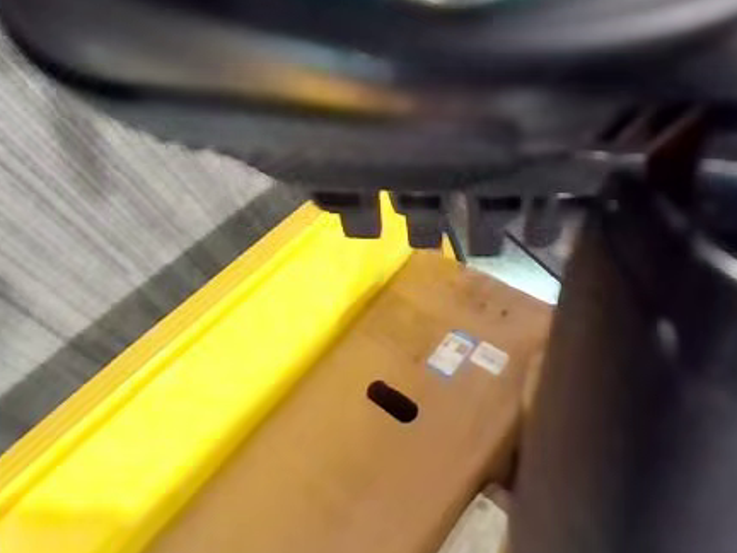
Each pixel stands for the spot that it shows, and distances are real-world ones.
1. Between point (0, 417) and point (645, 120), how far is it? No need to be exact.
~874 mm
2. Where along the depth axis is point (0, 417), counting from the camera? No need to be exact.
~743 mm
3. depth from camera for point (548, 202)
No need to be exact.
~89 mm
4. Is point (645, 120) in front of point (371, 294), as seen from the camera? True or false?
true
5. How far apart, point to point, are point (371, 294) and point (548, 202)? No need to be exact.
~647 mm
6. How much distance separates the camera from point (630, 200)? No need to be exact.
~53 mm
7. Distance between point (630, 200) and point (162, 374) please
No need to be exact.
~616 mm
